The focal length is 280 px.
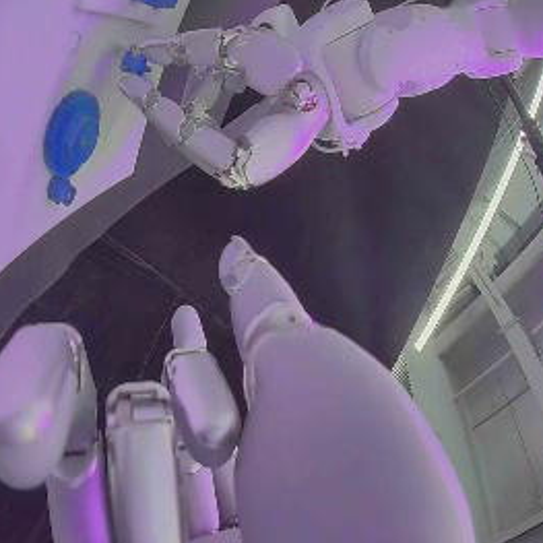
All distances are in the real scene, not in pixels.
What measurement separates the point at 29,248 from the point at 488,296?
2901mm

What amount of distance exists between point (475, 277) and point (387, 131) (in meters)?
2.12

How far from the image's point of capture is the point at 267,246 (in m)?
0.99

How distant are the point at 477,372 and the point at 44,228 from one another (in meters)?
3.15

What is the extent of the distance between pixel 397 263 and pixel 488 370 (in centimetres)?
202.1

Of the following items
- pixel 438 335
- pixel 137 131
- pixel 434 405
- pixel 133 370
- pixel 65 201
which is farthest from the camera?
pixel 438 335

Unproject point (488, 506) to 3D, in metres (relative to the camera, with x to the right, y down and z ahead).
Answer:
(1.905, 1.464, 1.564)

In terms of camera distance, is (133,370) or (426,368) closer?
(133,370)

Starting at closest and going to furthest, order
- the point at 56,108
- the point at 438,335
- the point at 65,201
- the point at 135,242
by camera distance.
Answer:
the point at 56,108, the point at 65,201, the point at 135,242, the point at 438,335

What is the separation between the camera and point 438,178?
3.299ft

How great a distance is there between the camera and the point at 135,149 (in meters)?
0.36

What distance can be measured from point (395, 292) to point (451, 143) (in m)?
0.55

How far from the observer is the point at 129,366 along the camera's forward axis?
0.76 meters

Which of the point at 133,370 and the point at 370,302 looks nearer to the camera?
the point at 133,370

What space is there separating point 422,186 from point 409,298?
0.39m

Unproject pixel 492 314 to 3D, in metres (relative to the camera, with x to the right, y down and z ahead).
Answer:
(2.227, 0.216, 2.300)

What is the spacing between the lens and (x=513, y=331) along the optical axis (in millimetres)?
1766

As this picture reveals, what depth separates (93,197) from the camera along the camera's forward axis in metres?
0.30

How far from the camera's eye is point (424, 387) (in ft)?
6.62

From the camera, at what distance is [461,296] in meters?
2.71

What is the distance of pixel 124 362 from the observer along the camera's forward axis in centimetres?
75.3

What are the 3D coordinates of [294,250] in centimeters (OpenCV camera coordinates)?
(8.0, -5.9, 99.9)

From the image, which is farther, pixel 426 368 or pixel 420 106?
pixel 426 368
